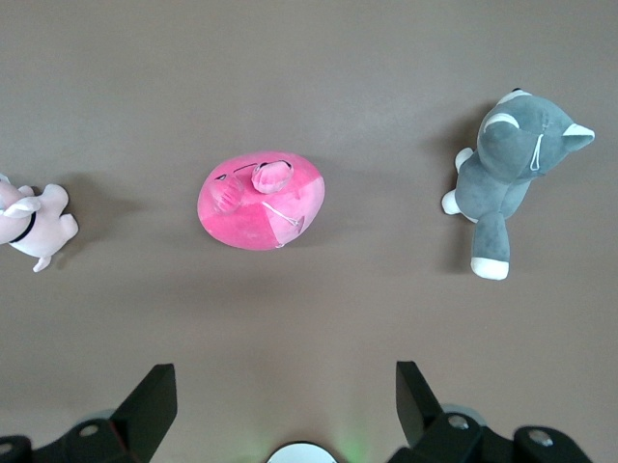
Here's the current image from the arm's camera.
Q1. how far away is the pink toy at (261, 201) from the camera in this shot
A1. 49 centimeters

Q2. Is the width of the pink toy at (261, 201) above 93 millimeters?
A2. yes

